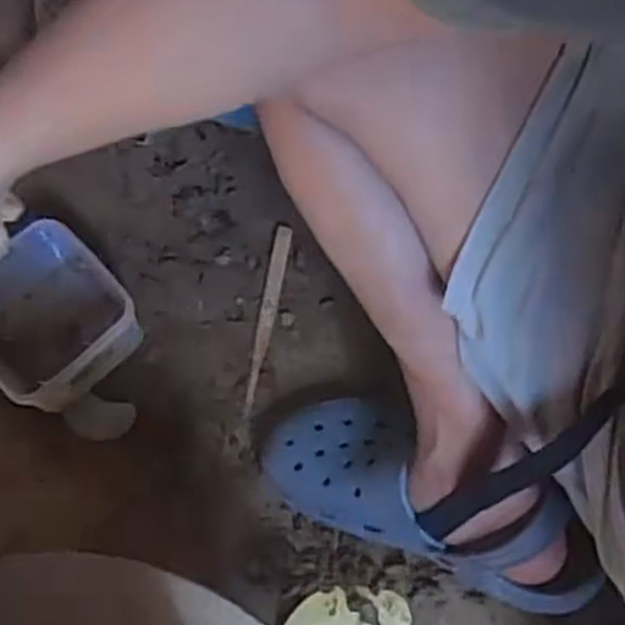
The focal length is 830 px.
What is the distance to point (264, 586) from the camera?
71.7cm

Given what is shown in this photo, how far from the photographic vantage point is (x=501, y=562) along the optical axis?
0.605 metres

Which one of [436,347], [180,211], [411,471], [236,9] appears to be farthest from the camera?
[180,211]

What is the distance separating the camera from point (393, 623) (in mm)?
712

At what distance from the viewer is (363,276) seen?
1.704 feet

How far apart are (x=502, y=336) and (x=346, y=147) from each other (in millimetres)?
144

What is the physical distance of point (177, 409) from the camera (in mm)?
776

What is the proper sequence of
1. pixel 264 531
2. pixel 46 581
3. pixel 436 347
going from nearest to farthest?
pixel 46 581
pixel 436 347
pixel 264 531

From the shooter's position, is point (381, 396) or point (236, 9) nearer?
point (236, 9)

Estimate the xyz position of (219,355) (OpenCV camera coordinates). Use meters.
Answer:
(-0.089, 0.041, 0.791)

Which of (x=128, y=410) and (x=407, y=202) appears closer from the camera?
(x=407, y=202)

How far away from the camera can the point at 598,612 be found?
2.179 feet

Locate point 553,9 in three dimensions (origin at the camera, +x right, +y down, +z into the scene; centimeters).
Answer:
(7.6, -9.5, 26.7)

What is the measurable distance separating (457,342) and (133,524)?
367mm

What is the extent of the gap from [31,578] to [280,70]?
31.0 centimetres

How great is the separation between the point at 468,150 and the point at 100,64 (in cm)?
20.1

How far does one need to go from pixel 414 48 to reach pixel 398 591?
477mm

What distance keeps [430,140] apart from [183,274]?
0.396 metres

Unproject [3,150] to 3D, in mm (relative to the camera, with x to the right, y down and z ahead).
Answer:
(-169, -88, 448)

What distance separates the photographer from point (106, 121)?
427 millimetres

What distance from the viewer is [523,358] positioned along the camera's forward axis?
50.2 cm

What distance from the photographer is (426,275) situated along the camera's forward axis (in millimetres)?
511

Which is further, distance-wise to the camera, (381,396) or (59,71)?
(381,396)
